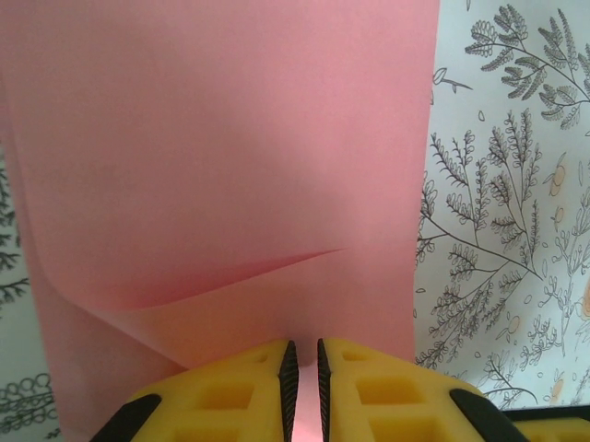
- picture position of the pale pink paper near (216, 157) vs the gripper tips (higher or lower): Higher.
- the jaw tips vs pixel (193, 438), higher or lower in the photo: Higher.
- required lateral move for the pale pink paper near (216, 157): Left.
